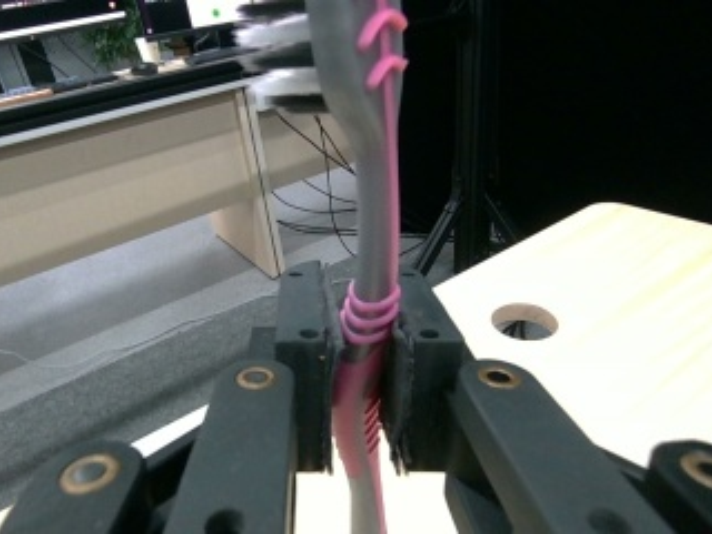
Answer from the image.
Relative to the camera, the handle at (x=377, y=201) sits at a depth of 7.7cm.
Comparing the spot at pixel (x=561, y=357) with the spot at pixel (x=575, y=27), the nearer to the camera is the spot at pixel (x=561, y=357).
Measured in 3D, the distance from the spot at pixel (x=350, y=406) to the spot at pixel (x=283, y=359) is 2.1cm.
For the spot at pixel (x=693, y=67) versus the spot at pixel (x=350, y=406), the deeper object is the spot at pixel (x=693, y=67).
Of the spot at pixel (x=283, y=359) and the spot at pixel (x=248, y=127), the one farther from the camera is the spot at pixel (x=248, y=127).
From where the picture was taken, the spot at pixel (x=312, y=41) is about 6.7cm away.
